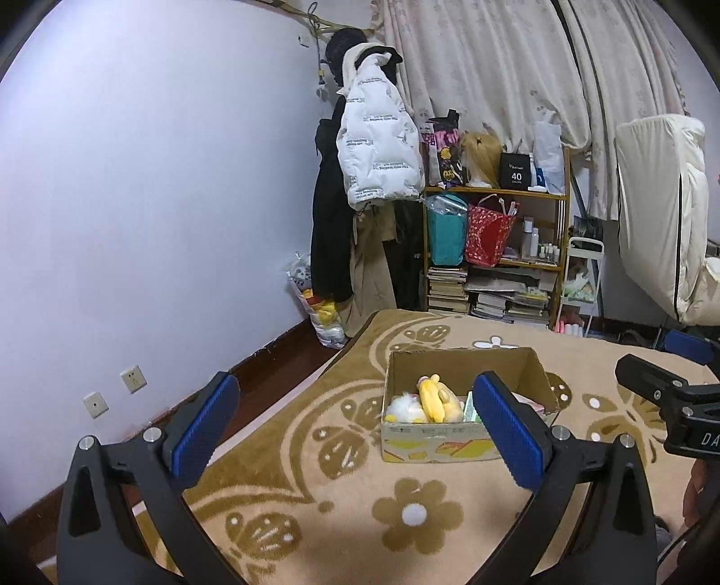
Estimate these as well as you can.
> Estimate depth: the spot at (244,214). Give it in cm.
about 109.6 cm
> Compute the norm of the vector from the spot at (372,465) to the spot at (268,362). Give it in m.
about 1.065 m
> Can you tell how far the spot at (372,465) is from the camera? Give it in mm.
about 352 mm
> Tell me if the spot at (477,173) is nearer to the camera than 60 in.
yes
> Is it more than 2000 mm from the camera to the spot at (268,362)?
no
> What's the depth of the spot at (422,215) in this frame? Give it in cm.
about 122.0 cm
